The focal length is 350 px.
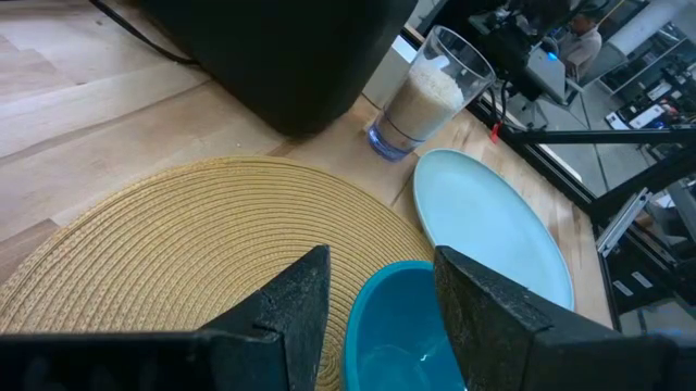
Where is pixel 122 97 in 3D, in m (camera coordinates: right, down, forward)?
(-0.190, -0.084, 0.289)

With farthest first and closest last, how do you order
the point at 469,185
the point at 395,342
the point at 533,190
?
the point at 533,190 > the point at 469,185 > the point at 395,342

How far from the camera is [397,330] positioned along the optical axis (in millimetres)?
270

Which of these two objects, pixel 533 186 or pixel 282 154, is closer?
pixel 282 154

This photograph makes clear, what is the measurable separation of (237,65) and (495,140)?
1.766 ft

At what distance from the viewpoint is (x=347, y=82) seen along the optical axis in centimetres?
33.2

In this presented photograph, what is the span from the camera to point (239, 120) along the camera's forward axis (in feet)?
1.132

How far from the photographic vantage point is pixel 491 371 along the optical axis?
0.235 feet

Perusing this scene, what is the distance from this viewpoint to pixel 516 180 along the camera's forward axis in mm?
633

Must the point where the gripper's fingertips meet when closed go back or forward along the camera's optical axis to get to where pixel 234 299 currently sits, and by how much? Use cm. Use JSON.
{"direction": "forward", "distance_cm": 12.9}

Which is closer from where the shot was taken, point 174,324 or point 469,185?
point 174,324

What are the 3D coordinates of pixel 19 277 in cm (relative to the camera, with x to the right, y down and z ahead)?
(-17.8, 4.2, 18.7)

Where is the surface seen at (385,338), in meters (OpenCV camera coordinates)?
(0.026, 0.106, 0.268)

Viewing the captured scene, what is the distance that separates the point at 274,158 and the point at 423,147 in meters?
0.255

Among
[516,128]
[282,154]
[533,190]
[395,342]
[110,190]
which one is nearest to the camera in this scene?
[110,190]

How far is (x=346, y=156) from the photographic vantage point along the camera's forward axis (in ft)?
1.318

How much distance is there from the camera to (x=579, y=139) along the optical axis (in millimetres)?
692

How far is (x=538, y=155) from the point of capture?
73.5 cm

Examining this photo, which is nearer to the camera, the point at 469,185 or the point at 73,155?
the point at 73,155

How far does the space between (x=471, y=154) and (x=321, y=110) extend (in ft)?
1.143

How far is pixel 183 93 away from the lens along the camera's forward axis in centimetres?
32.6

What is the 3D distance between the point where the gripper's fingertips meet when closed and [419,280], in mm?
160

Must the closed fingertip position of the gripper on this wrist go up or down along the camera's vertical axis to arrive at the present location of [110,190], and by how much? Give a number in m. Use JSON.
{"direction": "up", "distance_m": 0.025}

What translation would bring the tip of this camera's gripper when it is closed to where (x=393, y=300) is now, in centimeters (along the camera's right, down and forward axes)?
(2.0, 5.5, 14.6)

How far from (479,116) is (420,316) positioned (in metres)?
0.566

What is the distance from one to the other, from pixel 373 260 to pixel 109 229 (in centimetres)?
20.6

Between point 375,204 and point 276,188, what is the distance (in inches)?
4.35
